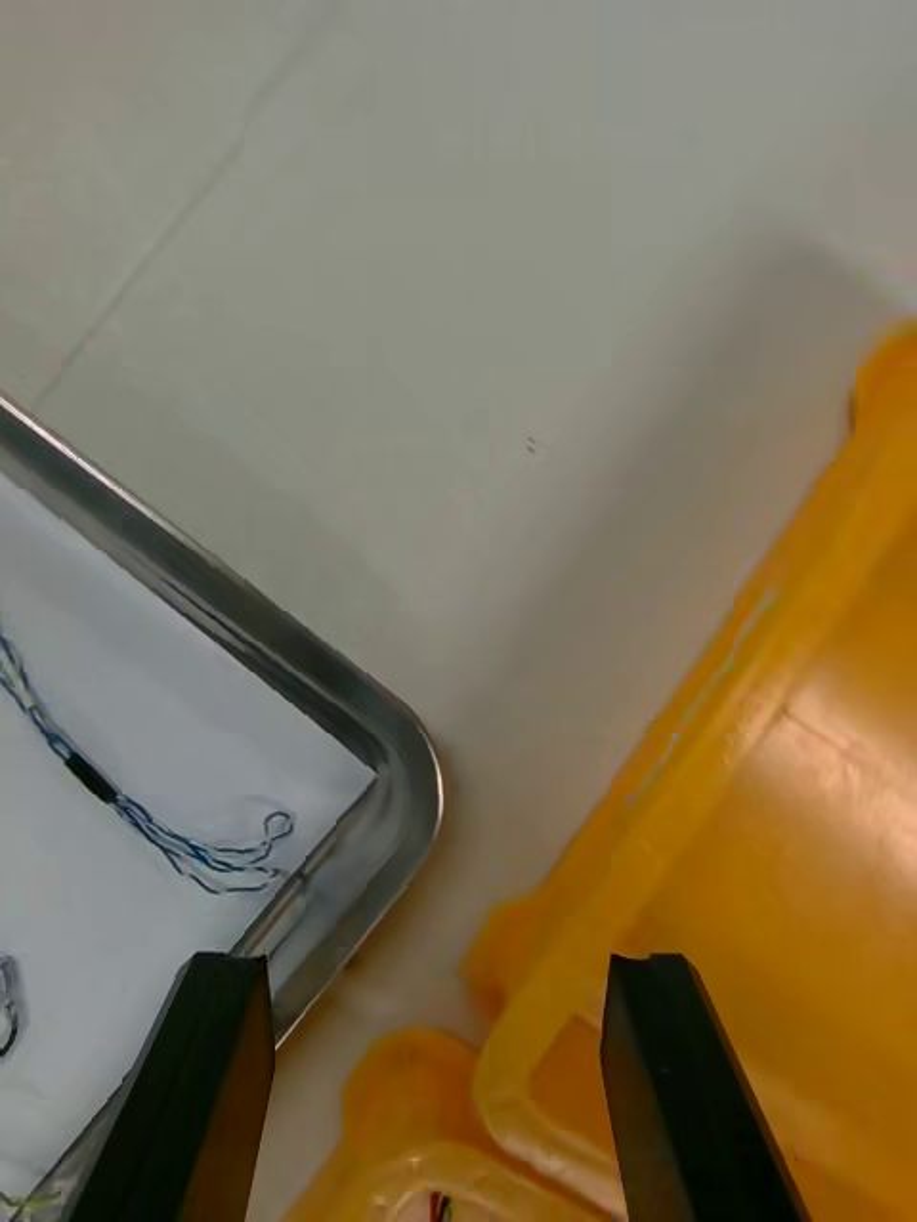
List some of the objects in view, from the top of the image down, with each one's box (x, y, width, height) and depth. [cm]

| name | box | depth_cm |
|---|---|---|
| orange plastic bin | [466, 330, 451, 892] | 27.3 |
| silver metal tray | [0, 395, 443, 800] | 24.2 |
| white paper sheet | [0, 479, 371, 714] | 25.2 |
| blue wire bundle | [0, 626, 294, 268] | 25.5 |
| orange plastic bin | [285, 1029, 315, 193] | 20.1 |

